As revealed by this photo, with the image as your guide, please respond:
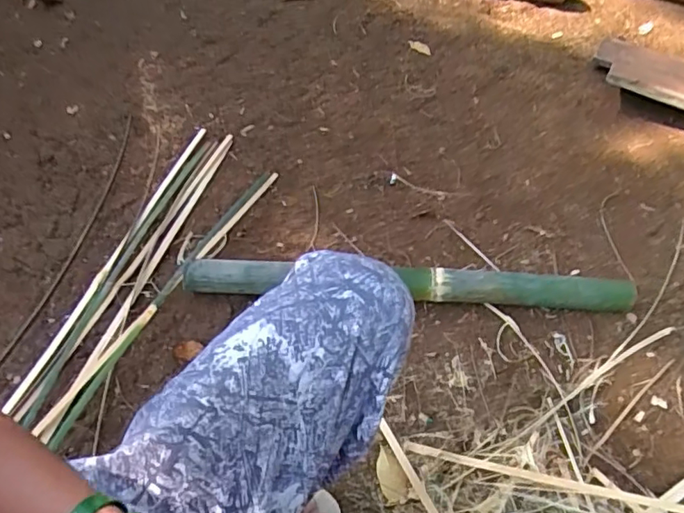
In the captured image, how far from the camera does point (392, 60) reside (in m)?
1.334

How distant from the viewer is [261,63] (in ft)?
4.369

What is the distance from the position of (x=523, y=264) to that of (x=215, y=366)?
71.3 centimetres

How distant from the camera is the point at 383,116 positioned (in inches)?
48.29

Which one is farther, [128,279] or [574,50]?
[574,50]

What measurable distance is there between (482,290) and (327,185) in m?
0.379

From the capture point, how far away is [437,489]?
74.8 centimetres

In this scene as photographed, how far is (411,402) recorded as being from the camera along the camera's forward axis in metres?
0.831

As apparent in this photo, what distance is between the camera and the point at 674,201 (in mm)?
1096

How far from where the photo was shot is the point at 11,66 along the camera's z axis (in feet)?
4.570

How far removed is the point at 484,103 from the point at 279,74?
1.626 feet

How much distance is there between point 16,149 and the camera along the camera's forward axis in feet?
3.800

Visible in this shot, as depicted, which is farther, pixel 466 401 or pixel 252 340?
pixel 466 401

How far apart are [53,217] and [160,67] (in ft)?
1.733

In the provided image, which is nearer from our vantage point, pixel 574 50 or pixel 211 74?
pixel 211 74

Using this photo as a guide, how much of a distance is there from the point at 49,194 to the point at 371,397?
888mm

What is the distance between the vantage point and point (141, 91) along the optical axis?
1.267m

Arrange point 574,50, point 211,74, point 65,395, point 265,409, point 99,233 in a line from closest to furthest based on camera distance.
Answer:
point 265,409, point 65,395, point 99,233, point 211,74, point 574,50

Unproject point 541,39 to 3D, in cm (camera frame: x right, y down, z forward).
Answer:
(54.3, -59.0, 146.3)

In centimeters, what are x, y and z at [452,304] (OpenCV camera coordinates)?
(19.2, 8.2, 93.0)

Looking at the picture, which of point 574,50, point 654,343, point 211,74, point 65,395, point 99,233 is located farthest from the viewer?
point 574,50

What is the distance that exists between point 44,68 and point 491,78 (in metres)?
1.128

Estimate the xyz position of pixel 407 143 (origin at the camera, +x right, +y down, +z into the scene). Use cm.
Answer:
(14.4, -24.7, 117.7)
